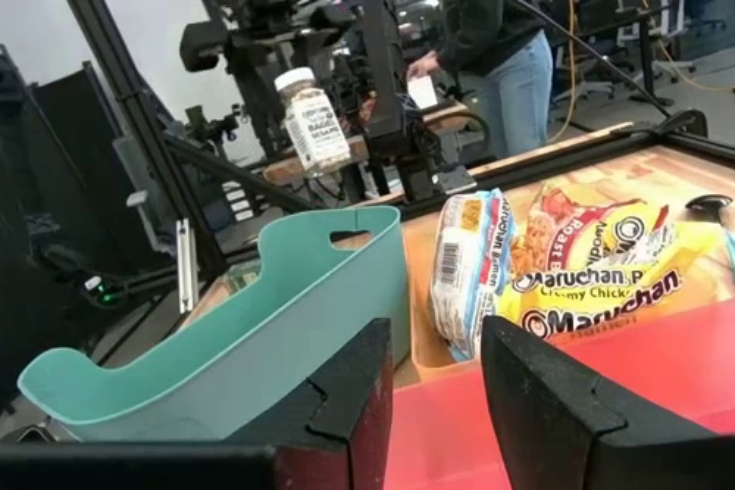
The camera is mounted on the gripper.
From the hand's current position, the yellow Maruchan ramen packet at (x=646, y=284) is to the right.
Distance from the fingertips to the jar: 0.44 m.
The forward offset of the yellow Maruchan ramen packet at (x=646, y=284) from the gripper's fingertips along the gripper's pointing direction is 0.15 m.
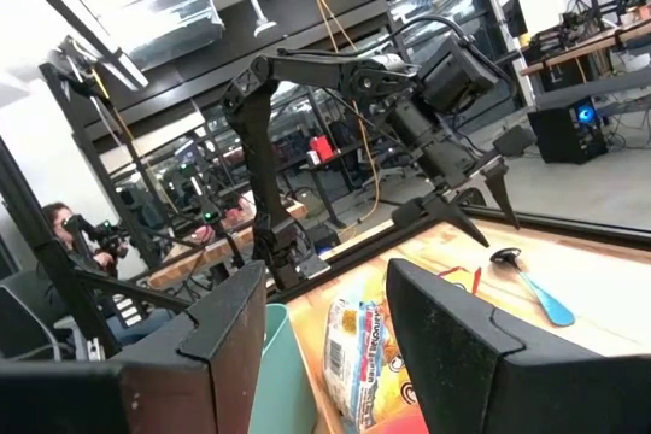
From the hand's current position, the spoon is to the right.
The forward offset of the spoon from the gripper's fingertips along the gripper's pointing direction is 0.24 m.
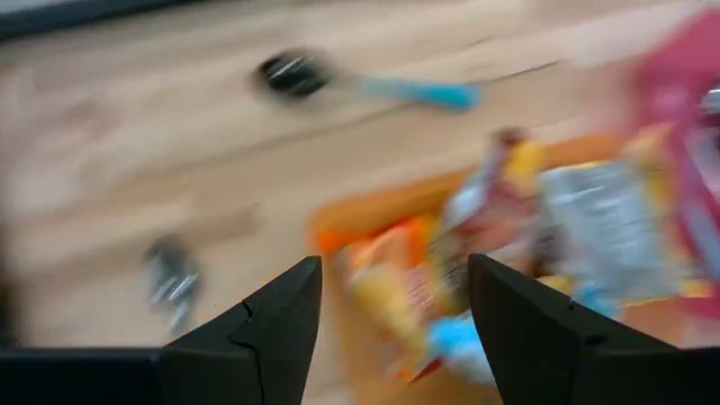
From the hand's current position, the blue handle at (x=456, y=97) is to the right.
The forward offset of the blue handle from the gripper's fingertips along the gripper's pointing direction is 0.25 m.
